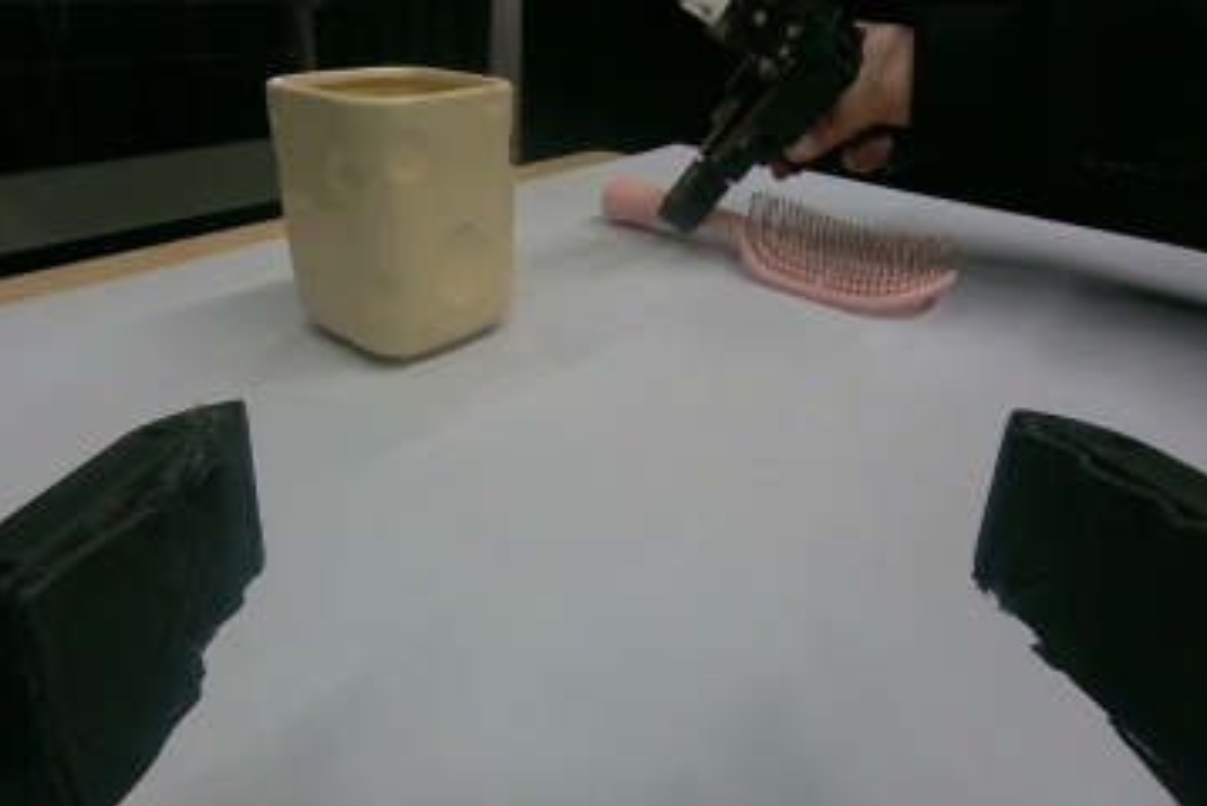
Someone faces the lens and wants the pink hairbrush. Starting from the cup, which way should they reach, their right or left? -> Left.
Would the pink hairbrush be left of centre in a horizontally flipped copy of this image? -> Yes.
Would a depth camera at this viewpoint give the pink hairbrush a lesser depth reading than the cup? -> No.
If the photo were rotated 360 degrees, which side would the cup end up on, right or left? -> Left.
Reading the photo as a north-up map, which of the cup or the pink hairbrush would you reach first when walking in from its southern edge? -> The pink hairbrush.
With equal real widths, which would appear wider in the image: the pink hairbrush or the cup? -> The cup.
